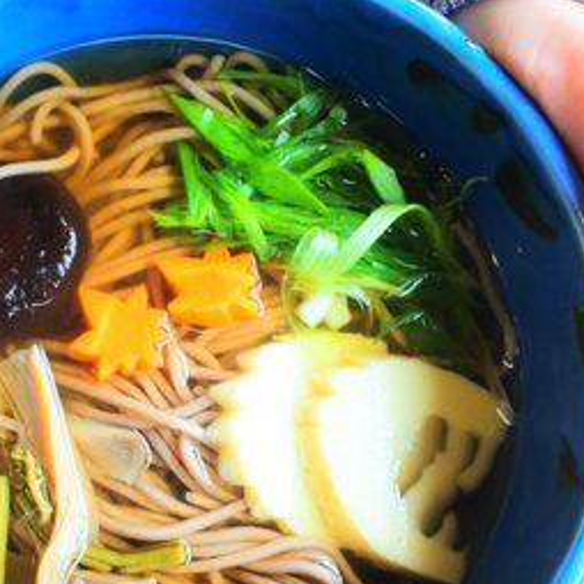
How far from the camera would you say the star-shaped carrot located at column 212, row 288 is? 17.6 inches
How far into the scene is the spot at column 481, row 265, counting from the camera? 17.5 inches
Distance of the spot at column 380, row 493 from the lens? 17.2 inches
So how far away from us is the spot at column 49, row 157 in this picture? 18.2 inches
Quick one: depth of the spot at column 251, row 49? 17.6 inches
